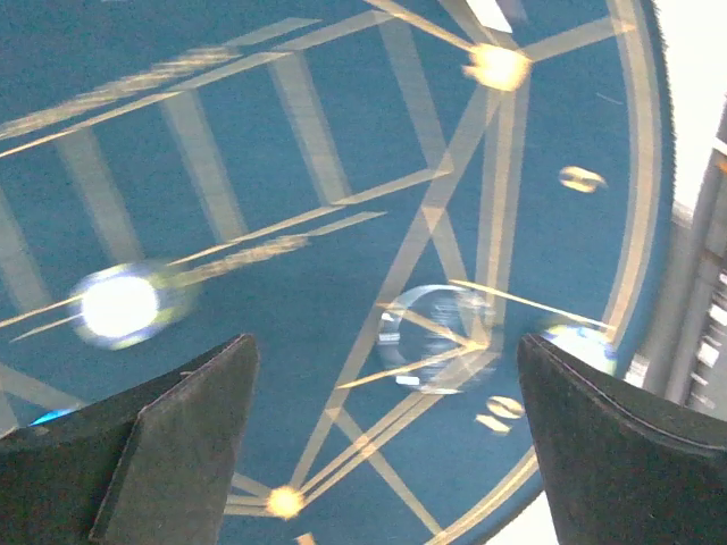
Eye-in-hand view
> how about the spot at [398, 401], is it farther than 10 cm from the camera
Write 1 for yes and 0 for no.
1
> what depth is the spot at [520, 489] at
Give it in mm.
About 298 mm from the camera.
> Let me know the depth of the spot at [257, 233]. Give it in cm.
About 28.2 cm from the camera.
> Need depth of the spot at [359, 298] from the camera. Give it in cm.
It's roughly 28.4 cm from the lens.
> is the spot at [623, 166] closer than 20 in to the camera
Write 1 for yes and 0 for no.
1
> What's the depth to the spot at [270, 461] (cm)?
Roughly 30.3 cm.
